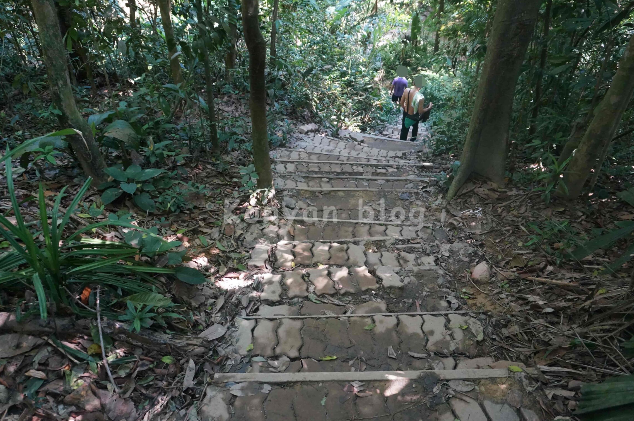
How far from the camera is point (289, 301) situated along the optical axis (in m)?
2.61

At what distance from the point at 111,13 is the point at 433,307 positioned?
162 inches

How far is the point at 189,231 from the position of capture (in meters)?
3.05

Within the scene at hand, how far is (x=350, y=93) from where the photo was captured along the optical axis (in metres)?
10.4

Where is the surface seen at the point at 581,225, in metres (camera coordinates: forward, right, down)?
(3.00, 2.21, 0.12)

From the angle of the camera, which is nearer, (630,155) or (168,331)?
(168,331)

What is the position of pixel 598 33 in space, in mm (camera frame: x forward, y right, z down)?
(3237, 2542, -1600)

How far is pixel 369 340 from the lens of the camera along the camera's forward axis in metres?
2.26

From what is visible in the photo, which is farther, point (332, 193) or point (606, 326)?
point (332, 193)

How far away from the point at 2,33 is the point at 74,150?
1.62 meters

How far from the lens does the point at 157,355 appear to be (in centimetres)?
198

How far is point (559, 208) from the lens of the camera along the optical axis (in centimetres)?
320

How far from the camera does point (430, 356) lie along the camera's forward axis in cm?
216

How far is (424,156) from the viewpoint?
5998 millimetres

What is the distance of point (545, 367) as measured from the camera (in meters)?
1.94

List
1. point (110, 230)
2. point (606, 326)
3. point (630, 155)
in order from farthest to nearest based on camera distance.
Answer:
point (630, 155), point (110, 230), point (606, 326)

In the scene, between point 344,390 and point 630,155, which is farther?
point 630,155

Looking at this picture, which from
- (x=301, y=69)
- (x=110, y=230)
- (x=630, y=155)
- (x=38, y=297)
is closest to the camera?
(x=38, y=297)

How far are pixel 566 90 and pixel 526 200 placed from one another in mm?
1487

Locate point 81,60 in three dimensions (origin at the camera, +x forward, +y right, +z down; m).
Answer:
(4.78, -3.03, -1.93)

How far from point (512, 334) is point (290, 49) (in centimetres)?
843

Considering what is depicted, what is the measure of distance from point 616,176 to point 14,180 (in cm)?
539

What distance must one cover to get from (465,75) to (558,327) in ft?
21.0
